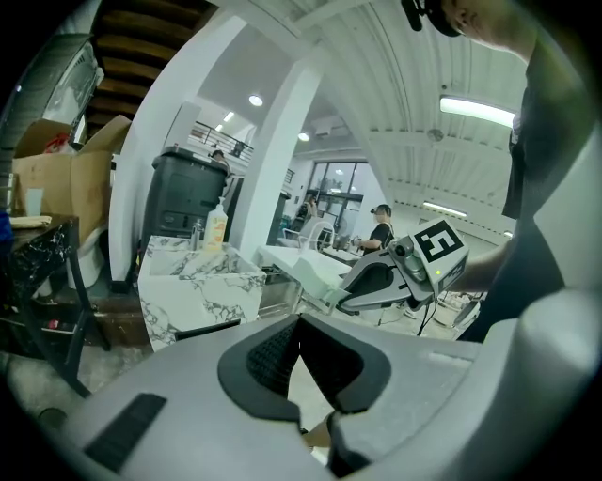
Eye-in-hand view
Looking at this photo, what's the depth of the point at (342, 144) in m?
Around 5.43 metres.

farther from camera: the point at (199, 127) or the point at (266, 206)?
The point at (199, 127).

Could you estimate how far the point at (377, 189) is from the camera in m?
Around 5.13 metres.

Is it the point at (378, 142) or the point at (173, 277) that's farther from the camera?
The point at (378, 142).

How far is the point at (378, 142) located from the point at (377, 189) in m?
Around 3.64 metres.

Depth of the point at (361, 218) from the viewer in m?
Around 5.48 metres.

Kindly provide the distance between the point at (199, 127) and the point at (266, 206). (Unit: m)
Around 5.97 metres.

